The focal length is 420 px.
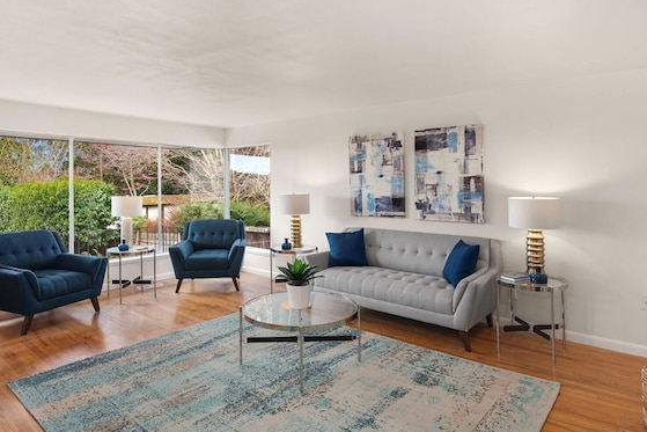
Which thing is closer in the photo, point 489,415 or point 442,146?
point 489,415

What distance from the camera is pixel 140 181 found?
20.3ft

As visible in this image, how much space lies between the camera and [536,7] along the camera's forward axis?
2.28m

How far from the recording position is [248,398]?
270 centimetres

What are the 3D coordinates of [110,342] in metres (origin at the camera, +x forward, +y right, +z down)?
(3.69, -1.90, 1.12)

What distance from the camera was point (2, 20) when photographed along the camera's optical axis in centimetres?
238

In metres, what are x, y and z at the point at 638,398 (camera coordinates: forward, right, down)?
(2.75, 2.04, 1.18)

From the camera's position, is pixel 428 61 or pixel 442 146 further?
pixel 442 146

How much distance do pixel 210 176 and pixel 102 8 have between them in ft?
15.7

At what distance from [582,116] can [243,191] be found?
15.8 ft

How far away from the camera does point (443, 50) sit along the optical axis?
2.99m

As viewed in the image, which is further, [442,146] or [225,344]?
[442,146]

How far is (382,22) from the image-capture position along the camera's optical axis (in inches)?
97.4

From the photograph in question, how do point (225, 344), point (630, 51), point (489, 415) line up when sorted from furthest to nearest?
point (225, 344) → point (630, 51) → point (489, 415)

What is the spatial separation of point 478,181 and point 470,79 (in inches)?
40.5

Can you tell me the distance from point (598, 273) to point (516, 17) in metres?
2.39

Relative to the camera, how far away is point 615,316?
359 centimetres

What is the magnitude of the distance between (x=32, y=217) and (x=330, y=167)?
147 inches

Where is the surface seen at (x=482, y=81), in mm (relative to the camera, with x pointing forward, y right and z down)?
(3862, 1430, -1212)

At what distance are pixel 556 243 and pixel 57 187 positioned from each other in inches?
223

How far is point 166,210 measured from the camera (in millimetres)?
6480

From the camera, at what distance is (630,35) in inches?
107

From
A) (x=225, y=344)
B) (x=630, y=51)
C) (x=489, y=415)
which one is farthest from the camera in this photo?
(x=225, y=344)
